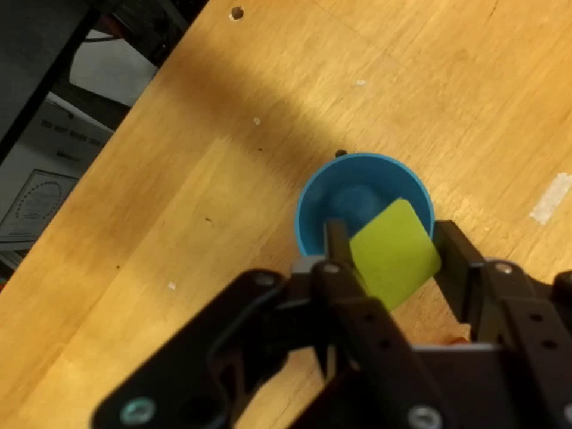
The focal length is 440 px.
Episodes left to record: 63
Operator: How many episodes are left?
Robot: 63 episodes
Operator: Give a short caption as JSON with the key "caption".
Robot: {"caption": "Black gripper holding a green block over a blue cup on a wooden table"}
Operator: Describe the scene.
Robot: A black gripper holds a yellow-green block over a round blue cup on a worn wooden tabletop. Beyond the table's edge at the left, there are dark objects and a pale, box-like item with printing on it.
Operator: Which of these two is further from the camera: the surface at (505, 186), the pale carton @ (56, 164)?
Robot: pale carton @ (56, 164)
